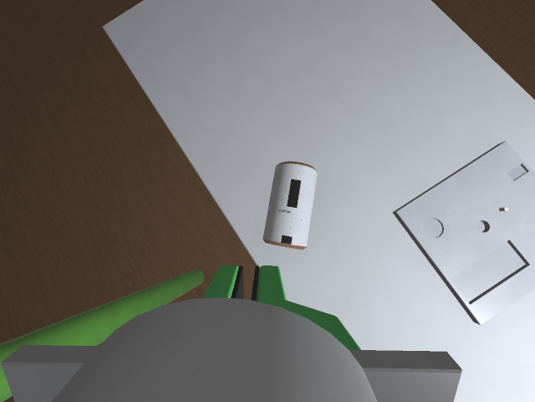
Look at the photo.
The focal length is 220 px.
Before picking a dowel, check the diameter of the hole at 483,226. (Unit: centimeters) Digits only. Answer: 2
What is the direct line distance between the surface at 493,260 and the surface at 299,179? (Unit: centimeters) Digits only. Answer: 32
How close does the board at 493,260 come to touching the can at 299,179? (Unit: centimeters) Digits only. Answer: 13
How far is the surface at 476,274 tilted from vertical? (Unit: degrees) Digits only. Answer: 90
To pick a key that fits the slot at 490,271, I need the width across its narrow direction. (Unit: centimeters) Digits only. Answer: 4
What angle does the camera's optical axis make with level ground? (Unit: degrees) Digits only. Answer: 80
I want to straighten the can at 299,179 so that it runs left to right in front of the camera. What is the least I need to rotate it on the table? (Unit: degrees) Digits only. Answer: 80
